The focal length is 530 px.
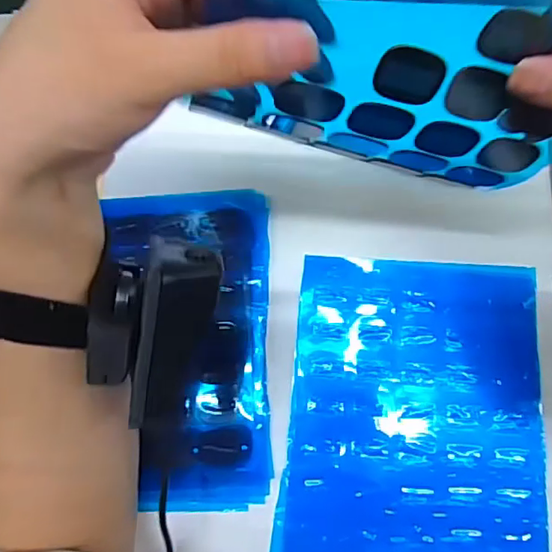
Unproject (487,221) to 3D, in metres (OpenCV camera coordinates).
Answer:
(0.138, -0.036, 0.336)

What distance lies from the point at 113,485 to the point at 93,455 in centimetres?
2.2

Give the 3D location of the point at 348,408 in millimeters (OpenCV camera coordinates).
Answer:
(46, 80, 330)

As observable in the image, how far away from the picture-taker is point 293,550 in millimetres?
315

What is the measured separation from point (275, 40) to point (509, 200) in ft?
0.77

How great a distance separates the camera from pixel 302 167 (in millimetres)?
355

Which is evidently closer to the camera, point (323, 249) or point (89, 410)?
point (89, 410)

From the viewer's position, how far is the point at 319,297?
0.34m

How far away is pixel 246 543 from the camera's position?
1.035ft

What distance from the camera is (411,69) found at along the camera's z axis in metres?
0.17

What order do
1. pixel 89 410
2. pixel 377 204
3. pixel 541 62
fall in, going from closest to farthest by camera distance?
pixel 541 62
pixel 89 410
pixel 377 204

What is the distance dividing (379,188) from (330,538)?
0.709ft

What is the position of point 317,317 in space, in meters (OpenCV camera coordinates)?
(0.027, 0.025, 0.338)

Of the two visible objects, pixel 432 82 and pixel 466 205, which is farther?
pixel 466 205

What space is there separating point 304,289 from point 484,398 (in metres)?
0.13

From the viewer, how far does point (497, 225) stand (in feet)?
1.09

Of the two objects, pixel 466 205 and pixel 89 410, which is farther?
pixel 466 205

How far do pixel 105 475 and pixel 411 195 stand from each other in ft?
0.79

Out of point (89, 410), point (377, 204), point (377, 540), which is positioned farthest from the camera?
point (377, 204)

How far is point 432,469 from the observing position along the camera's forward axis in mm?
317

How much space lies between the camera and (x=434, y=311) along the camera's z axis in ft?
1.09

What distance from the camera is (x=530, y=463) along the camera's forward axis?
0.31 meters

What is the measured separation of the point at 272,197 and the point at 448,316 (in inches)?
5.45
